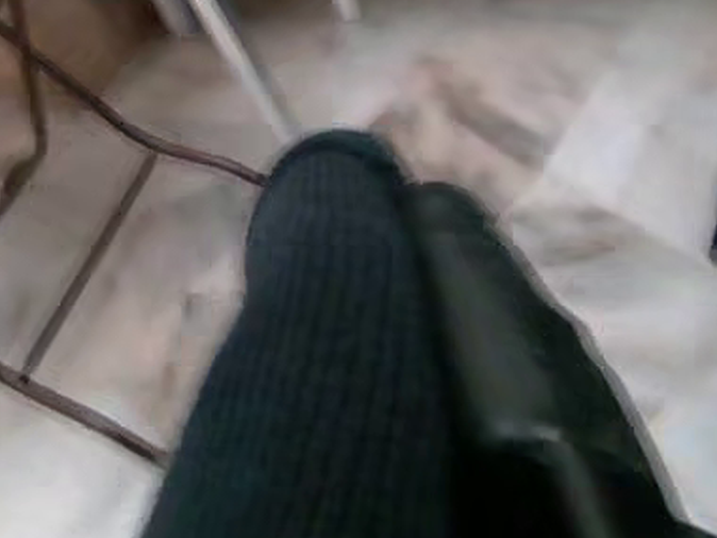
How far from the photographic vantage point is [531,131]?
46.44 inches

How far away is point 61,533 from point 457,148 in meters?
0.78

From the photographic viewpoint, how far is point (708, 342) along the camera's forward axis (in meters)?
0.93

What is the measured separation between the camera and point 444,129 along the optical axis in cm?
122.7

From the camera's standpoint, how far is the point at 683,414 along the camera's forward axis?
0.90 meters

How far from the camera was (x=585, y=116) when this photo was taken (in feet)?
3.83

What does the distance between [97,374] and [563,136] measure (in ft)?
2.51

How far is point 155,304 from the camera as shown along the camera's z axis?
3.740 feet

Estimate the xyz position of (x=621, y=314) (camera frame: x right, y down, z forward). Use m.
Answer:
(0.314, 0.052, 0.966)

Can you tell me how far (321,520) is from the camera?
75 mm

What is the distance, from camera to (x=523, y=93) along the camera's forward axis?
1.23 metres

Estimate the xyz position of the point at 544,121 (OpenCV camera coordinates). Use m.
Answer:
(0.280, -0.226, 1.183)

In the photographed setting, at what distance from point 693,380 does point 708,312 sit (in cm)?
8.9

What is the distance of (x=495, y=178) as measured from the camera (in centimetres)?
113.9

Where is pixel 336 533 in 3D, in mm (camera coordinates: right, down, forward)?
(-2, 25, 74)

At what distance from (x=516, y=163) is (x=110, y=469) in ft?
2.33
